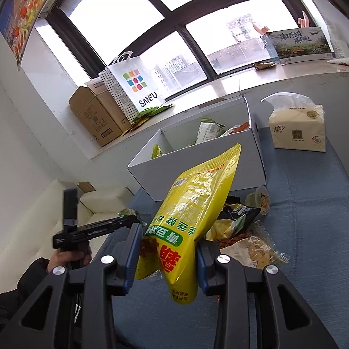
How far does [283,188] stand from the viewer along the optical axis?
25.3 centimetres

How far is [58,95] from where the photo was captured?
2.589 ft

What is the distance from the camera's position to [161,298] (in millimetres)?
208

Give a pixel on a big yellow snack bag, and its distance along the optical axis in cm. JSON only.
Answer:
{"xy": [190, 214], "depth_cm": 10.1}

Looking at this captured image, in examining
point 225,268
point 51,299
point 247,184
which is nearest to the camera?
point 51,299

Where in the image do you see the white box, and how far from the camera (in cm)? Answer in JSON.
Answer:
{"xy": [171, 166], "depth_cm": 33.4}

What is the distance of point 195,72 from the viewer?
91.5cm

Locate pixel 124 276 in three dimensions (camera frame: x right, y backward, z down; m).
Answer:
(-0.023, -0.064, 0.047)

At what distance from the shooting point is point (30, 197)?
94.2 centimetres

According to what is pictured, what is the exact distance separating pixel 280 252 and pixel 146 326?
0.749 feet

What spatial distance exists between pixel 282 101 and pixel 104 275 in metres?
0.404

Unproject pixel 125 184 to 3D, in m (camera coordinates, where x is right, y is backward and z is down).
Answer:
(-0.291, -0.961, 0.056)

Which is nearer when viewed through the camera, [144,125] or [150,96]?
[144,125]

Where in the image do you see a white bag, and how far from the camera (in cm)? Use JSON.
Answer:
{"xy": [134, 83], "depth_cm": 88.2}

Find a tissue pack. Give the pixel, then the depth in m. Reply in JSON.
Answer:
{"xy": [298, 129], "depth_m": 0.261}

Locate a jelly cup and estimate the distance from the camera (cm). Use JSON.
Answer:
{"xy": [260, 201], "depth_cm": 23.5}

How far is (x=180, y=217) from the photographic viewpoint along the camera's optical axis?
0.103 meters

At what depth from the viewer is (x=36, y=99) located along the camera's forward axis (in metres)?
0.714

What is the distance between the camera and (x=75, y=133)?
0.889 metres

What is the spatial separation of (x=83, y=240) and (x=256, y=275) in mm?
280

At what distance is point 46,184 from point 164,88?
122.6 cm

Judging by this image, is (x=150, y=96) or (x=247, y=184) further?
(x=150, y=96)
